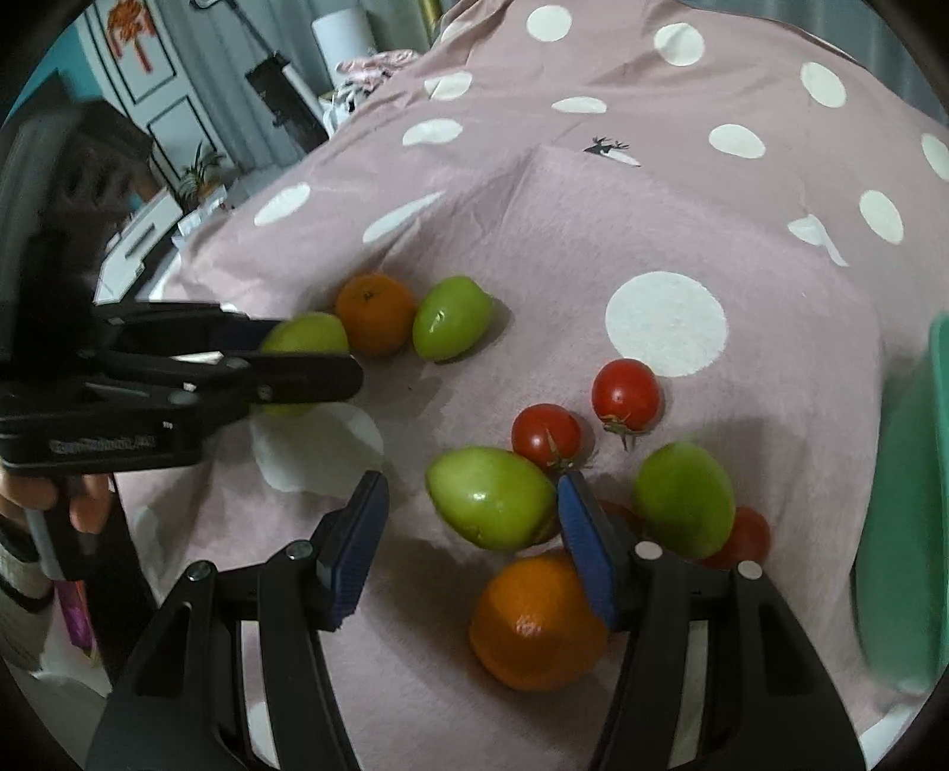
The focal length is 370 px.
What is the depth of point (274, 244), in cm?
28.5
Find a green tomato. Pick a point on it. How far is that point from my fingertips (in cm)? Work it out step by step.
Where the fingertips would meet: at (479, 487), depth: about 12.9 cm
Green tomato: at (489, 496), depth: about 11.6 cm
Ahead = object depth - fingertip depth = 11.6 - 12.9 = -1.3 cm
Right of the fingertips: about 0.3 cm
Down from the fingertips: about -0.1 cm
Straight-line distance = sqrt(ahead^2 + right^2 + down^2) = sqrt((-1.3)^2 + 0.3^2 + (-0.1)^2) = 1.3 cm
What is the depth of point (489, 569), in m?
0.132
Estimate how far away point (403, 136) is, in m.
0.350
